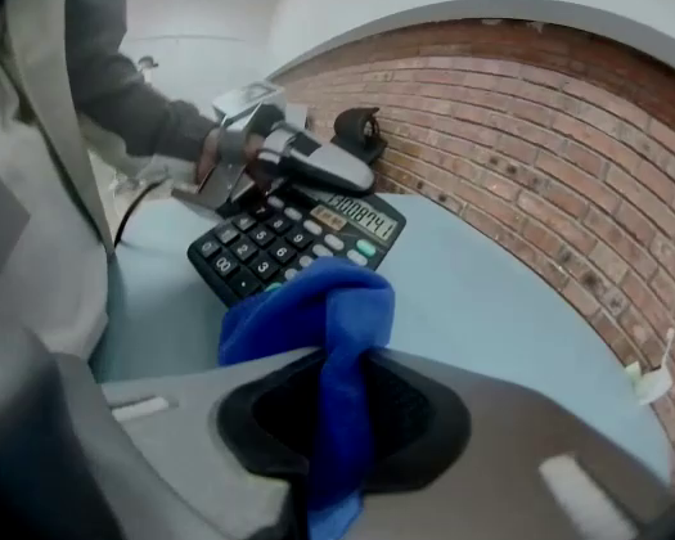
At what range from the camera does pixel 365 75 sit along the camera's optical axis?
707mm

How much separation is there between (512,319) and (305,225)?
1.168 feet

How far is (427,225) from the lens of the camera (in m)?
0.454

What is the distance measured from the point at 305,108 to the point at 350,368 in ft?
5.508

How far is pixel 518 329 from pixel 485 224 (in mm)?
377

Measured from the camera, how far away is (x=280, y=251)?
0.139 meters

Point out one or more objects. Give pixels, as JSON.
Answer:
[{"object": "blue cloth", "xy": [310, 306]}]

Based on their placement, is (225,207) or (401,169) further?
(401,169)

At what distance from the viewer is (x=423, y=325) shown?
22.3cm

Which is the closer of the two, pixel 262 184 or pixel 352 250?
pixel 352 250

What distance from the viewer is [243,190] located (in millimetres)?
150

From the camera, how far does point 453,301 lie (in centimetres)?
26.4

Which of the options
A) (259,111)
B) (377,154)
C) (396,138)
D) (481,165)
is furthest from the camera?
(396,138)

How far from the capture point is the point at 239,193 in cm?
14.9

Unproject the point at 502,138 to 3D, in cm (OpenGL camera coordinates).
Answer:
(46.5, 36.5, -36.5)

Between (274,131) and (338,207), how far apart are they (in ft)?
0.319

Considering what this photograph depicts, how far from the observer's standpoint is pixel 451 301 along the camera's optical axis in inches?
10.41

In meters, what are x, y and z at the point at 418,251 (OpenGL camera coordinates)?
(0.156, 0.034, -0.352)
